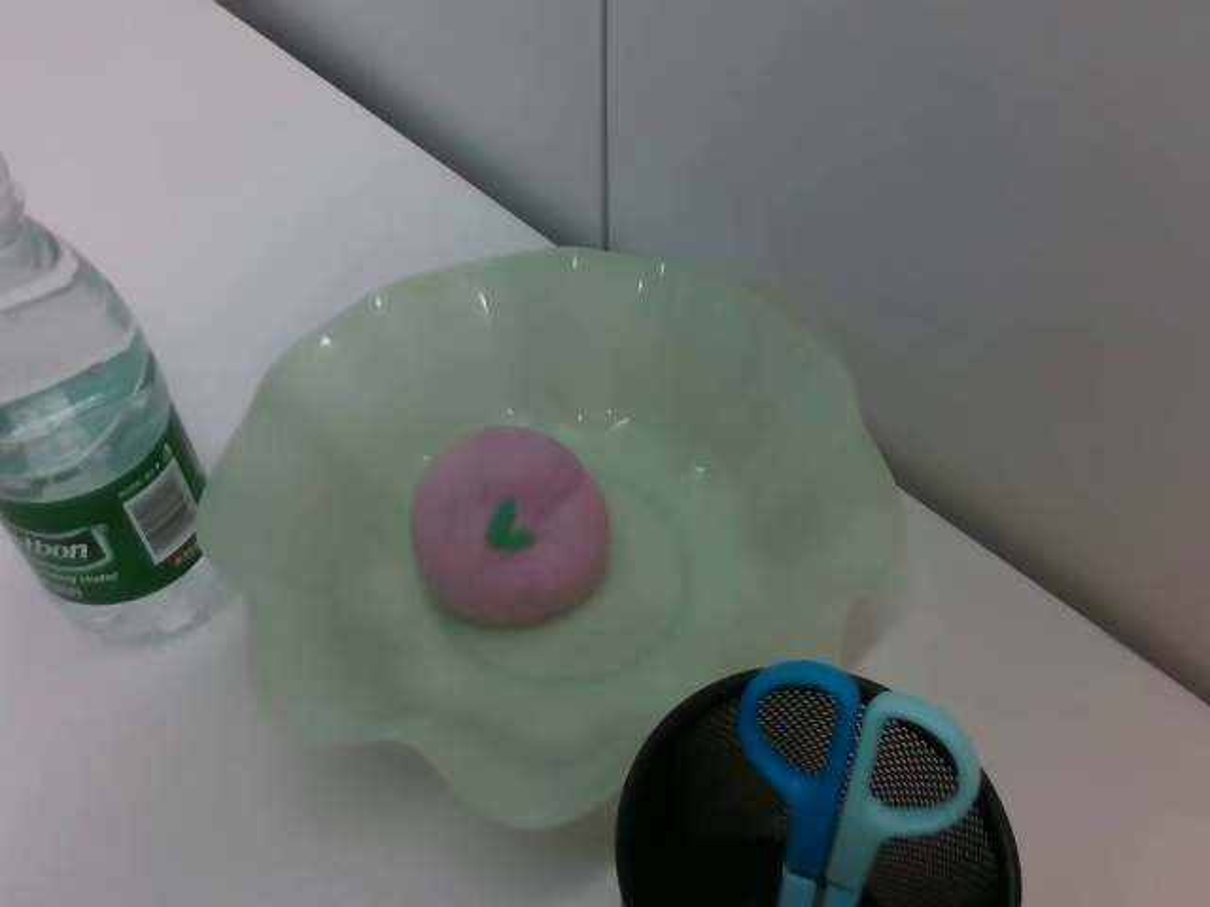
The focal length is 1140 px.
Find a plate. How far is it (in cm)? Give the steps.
Position in the image: (757, 378)
Edges: (265, 685), (823, 344)
Size in pixels = √((823 − 265)² + (685 − 344)²) = 654 px
Real size ≈ 21.3 cm
Distance = focal length × real size / size in pixels = 1140 × 21.3 / 654 = 37.1 cm
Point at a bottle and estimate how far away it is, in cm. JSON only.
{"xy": [76, 475], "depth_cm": 31.8}
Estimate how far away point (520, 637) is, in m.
0.38
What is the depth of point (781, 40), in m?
0.37
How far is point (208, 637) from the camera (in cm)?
38.7
